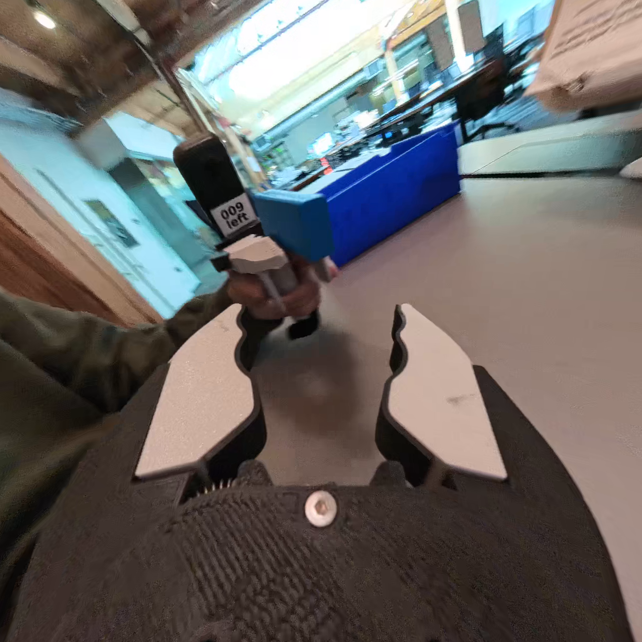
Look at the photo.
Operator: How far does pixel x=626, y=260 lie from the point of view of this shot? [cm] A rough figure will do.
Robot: It's roughly 19 centimetres from the lens.
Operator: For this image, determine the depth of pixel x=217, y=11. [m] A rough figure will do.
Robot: About 3.72 metres from the camera.
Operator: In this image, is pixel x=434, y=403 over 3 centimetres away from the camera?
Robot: yes
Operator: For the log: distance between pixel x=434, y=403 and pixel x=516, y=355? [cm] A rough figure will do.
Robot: About 14 centimetres.
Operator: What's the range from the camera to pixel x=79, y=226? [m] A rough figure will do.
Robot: About 3.45 metres from the camera.
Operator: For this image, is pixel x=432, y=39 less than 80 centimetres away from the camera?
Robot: no
